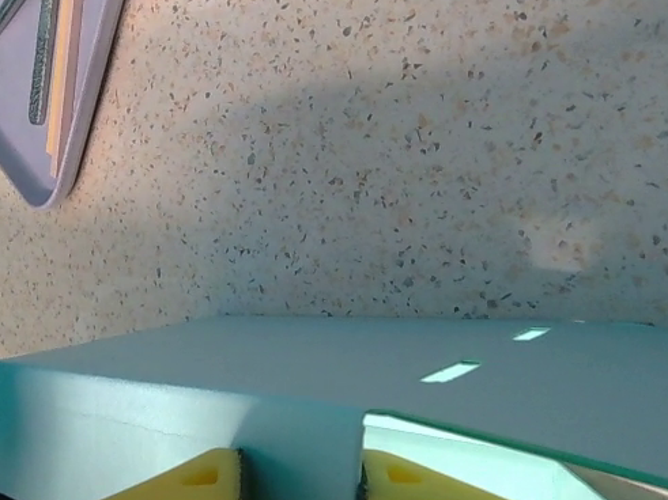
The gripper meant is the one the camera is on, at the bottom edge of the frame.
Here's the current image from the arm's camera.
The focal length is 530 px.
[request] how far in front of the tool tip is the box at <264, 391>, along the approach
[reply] 6 mm
